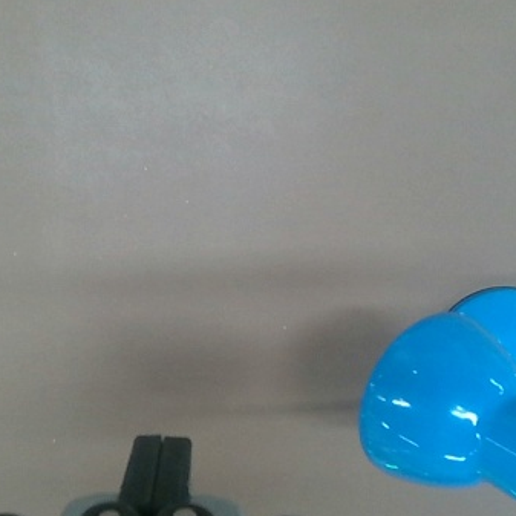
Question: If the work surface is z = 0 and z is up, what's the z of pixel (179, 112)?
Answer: Its height is 0.0 cm.

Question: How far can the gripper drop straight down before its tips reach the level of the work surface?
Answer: The tips are 40.9 cm up.

